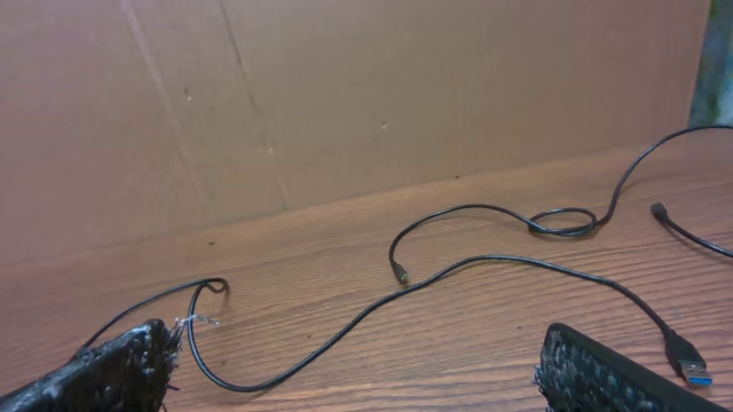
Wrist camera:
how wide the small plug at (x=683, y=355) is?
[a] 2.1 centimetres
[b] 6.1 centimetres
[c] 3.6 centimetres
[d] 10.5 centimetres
a
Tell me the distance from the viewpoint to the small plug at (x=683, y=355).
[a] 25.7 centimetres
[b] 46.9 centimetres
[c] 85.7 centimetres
a
